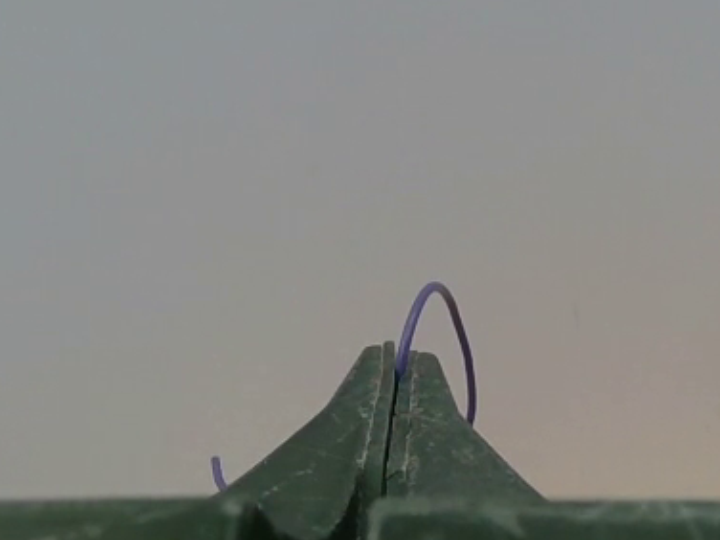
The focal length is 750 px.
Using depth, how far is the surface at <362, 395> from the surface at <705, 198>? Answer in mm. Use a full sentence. As the crow flies, the surface at <362, 395> to the surface at <705, 198> is 502 mm.
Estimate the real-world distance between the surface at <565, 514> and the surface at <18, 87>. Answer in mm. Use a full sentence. The distance from the surface at <565, 514> to the surface at <18, 87> is 438 mm.
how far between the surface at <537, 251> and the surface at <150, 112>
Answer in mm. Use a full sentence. The surface at <150, 112> lies at a distance from the surface at <537, 251> of about 271 mm.
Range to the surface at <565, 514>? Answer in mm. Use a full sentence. From the lens, the surface at <565, 514> is about 33 mm away.
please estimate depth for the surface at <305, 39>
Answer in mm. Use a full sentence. The estimated depth of the surface at <305, 39> from the camera is 437 mm.
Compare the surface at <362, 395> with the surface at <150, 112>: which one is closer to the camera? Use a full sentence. In the comparison between the surface at <362, 395> and the surface at <150, 112>, the closer to the camera is the surface at <362, 395>.
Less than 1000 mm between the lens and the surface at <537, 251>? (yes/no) yes
